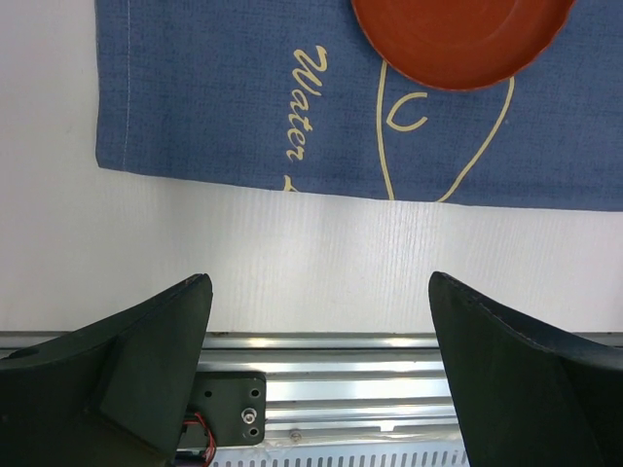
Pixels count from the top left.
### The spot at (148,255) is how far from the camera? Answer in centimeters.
30.2

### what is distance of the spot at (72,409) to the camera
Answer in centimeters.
6.7

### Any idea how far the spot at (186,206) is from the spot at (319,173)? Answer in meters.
0.108

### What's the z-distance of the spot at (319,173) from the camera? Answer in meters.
0.301

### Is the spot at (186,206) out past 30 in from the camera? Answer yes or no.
no

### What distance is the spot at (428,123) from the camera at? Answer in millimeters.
308

